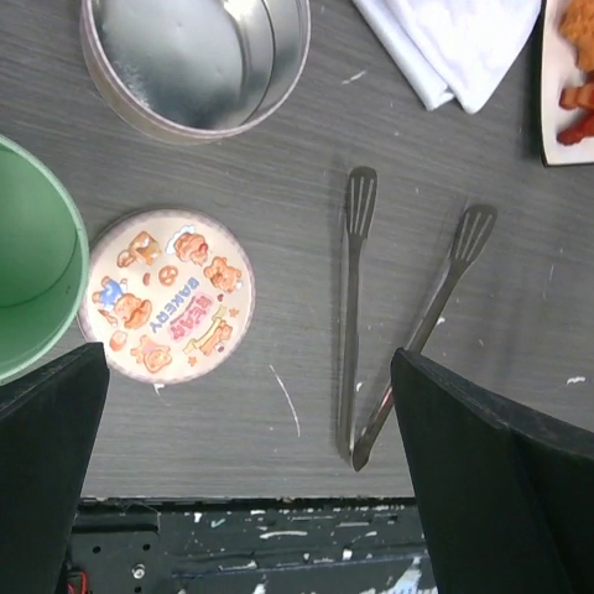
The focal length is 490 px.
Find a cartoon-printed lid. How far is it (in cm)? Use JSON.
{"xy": [168, 306], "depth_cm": 35.9}
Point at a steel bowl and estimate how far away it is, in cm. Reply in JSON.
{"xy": [193, 71], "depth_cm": 34.5}
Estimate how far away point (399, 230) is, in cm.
43.7
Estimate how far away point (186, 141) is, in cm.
33.3
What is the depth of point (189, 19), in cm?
33.7
